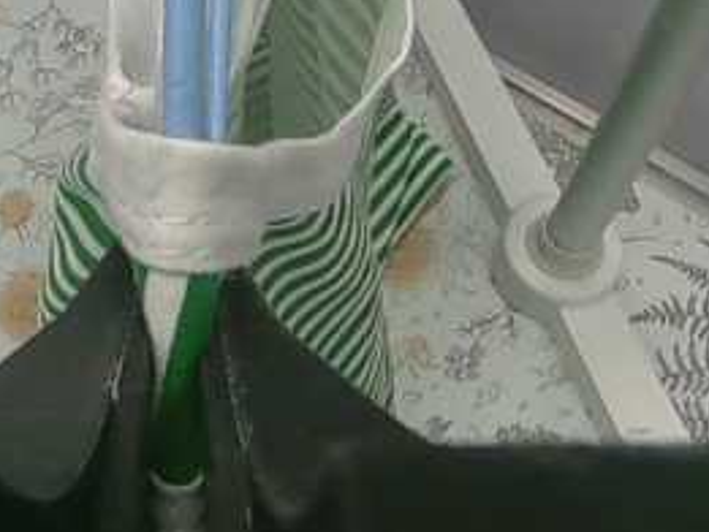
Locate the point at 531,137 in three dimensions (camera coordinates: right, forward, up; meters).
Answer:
(0.089, 0.560, 0.067)

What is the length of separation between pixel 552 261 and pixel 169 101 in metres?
0.425

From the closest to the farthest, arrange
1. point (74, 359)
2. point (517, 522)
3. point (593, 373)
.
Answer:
point (517, 522)
point (74, 359)
point (593, 373)

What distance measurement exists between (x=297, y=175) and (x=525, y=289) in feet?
1.364

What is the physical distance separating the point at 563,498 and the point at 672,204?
1.859ft

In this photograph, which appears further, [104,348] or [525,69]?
[525,69]

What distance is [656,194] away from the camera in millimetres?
580

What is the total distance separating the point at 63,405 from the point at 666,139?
22.86 inches

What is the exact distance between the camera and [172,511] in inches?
4.34

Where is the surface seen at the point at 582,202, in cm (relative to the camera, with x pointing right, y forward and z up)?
(9.5, 47.2, 2.8)

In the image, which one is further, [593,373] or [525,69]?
[525,69]

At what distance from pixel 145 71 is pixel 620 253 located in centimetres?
44.3

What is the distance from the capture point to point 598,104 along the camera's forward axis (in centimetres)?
63.7

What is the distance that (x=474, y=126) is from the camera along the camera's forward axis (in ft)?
1.845

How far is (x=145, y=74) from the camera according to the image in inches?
4.53

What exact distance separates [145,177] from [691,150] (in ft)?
1.814

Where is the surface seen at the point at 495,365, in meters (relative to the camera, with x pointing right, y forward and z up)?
(0.065, 0.529, -0.045)

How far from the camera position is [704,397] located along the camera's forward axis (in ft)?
1.757

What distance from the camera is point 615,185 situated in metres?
0.453

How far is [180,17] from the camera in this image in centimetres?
10.7

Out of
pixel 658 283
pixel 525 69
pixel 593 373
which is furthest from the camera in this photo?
pixel 525 69

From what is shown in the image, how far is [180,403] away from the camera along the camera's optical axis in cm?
11.2

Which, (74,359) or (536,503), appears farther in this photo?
(74,359)
